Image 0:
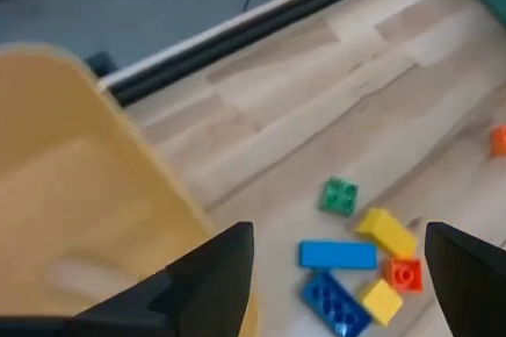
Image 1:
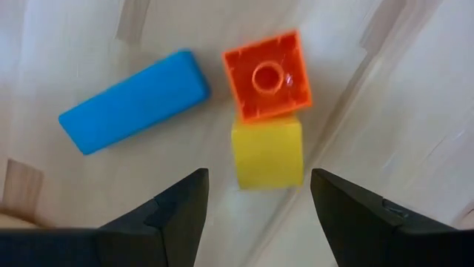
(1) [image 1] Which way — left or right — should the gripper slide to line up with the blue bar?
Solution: left
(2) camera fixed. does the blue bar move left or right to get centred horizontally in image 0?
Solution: left
